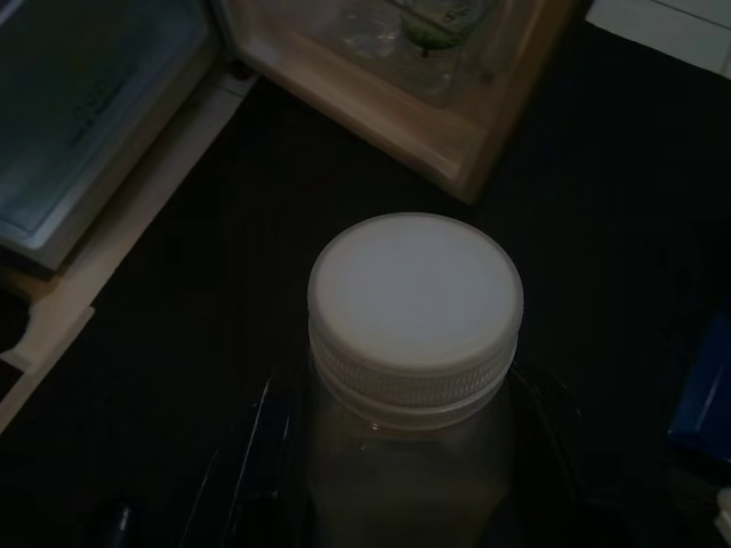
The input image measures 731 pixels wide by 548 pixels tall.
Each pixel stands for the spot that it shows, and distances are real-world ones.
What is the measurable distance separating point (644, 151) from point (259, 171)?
1.232 ft

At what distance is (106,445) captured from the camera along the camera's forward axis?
375mm

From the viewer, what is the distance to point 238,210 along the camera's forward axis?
0.43 metres

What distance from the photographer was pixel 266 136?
1.485 ft

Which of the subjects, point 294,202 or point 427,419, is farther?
point 294,202

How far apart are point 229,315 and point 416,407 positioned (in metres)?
0.36

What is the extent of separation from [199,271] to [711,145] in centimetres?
50.6

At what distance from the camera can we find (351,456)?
0.257 feet

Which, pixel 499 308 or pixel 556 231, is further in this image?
pixel 556 231

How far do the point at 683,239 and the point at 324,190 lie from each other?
1.090 ft

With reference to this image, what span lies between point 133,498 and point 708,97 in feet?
2.14

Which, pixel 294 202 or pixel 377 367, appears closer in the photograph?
pixel 377 367

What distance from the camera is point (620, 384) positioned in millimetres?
389

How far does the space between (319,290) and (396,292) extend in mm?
13

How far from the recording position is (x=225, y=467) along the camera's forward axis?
0.07 meters

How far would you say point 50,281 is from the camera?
41.7cm

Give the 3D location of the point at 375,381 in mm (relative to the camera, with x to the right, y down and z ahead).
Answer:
(1, 17, 68)

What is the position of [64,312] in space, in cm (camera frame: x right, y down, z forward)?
(-26.7, 3.9, 41.0)

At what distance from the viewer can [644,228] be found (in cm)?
42.6

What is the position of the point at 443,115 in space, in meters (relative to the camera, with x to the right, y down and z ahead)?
(0.060, -0.118, 0.357)

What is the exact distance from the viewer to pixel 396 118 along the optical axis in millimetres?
388
